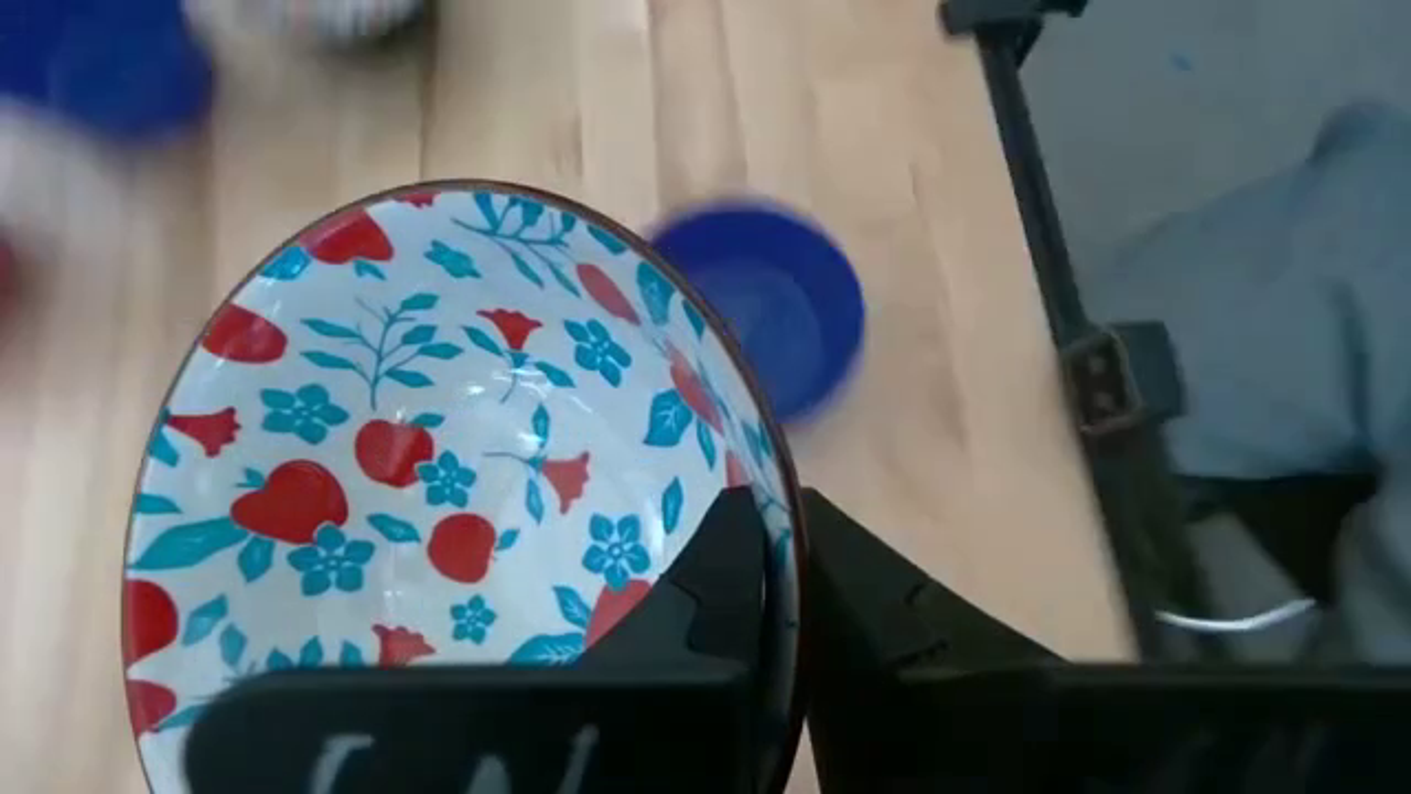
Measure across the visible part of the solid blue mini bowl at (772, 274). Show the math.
Actual span ≈ 10.6 cm
Edges: (715, 205), (841, 377)
Span in the image = √((841 - 715)² + (377 - 205)²) = 213 px
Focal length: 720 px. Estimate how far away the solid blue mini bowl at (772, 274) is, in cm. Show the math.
Depth = focal length · actual span / span in the image = 720 · 10.6 / 213 = 35.8 cm
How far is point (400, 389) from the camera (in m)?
0.139
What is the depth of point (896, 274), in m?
0.391
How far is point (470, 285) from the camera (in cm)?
12.5
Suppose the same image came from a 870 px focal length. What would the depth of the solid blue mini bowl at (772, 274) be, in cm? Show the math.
Depth = focal length · actual span / span in the image = 870 · 10.6 / 213 = 43.3 cm
